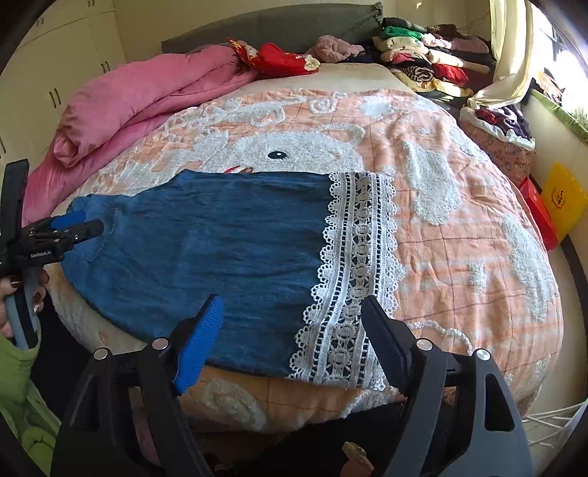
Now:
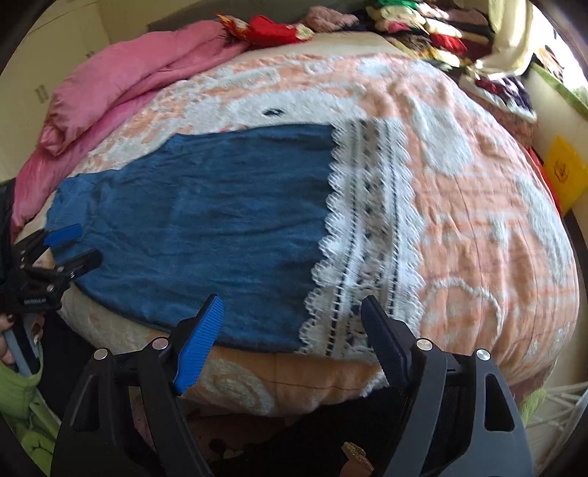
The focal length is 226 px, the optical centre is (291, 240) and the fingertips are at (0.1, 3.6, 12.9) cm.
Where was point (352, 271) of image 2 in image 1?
[336, 313]
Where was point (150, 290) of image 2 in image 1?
[160, 316]
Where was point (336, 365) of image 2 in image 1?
[319, 389]
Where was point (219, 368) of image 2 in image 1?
[220, 387]
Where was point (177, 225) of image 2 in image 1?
[186, 262]
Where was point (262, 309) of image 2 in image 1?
[259, 341]
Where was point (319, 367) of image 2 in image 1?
[305, 390]
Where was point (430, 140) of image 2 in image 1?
[420, 188]
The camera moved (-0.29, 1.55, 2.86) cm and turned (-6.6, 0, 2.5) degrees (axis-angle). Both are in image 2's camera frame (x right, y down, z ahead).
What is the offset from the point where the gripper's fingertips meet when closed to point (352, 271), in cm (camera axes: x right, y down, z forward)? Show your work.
Same point in image 1: (336, 313)
Lens distortion: small
Corrected for the turn = (336, 313) rotated by (6.6, 0, -2.5) degrees = (337, 283)
Disparity in x = 337 - 352 = -15 px
Pixels from centre = 337 - 291 = 46 px
Depth = (focal length · move right - pixels from centre · move ahead) / disparity = (226 · (-0.29) - 46 · 2.86) / (-15) = (-65.54 - 131.56) / (-15) = -197.1 / (-15) = 13.1 cm
Right of the camera ≈ 3.7 cm
Down from the camera ≈ 1.9 cm
Offset = (right, down, depth) - fingertips = (3.7, 1.9, 13.1) - (0.1, 3.6, 12.9) = (3.6, -1.7, 0.2) cm
Between the fingers? maybe
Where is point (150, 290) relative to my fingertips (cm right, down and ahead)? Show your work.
Same point in image 1: (160, 316)
Lens distortion: large, but it mostly cancels out here
Corrected for the turn = (160, 316) rotated by (6.6, 0, -2.5) degrees = (167, 293)
Disparity in x = 167 - 150 = 17 px
Pixels from centre = 167 - 291 = -124 px
Depth = (focal length · move right - pixels from centre · move ahead) / disparity = (226 · (-0.29) - (-124) · 2.86) / 17 = (-65.54 - (-354.64)) / 17 = 289.1 / 17 = 17.0 cm
Right of the camera ≈ -12.7 cm
Down from the camera ≈ 4.4 cm
Offset = (right, down, depth) - fingertips = (-12.7, 4.4, 17.0) - (0.1, 3.6, 12.9) = (-12.8, 0.8, 4.1) cm
Between the fingers? no
